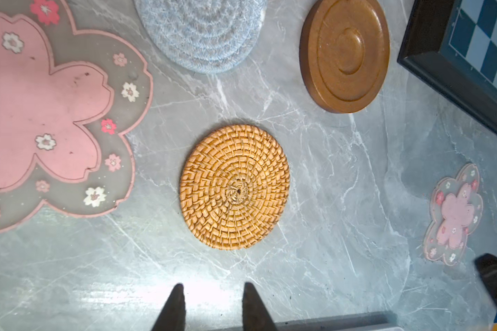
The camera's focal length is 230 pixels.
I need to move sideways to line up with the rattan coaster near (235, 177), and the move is 17 millimeters right.
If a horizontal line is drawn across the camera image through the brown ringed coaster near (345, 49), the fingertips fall below it.
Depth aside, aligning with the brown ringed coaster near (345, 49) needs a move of 128 millimeters right and 80 millimeters up.
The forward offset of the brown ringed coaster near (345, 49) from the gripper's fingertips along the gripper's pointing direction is 188 millimeters.
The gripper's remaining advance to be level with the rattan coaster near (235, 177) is 115 millimeters.
